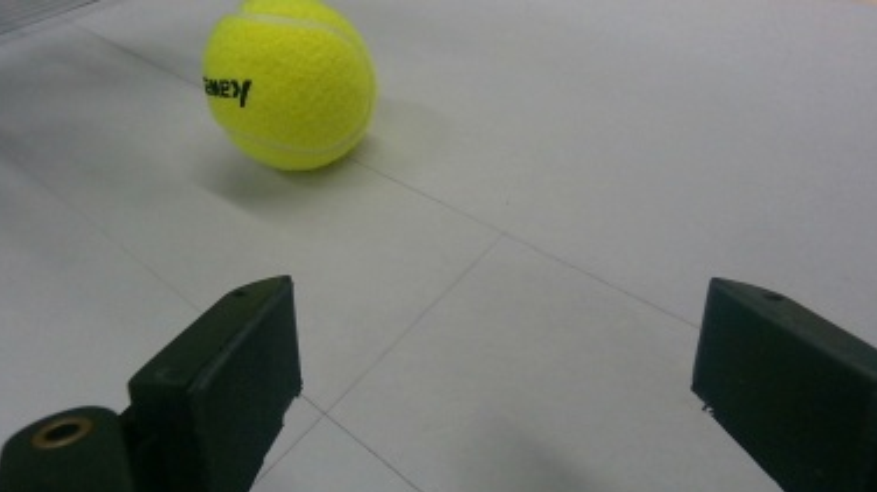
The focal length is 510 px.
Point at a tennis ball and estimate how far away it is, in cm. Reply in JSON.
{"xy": [288, 59], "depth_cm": 17.7}
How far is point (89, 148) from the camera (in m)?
0.241
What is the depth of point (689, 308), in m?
0.169
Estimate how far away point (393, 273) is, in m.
0.182
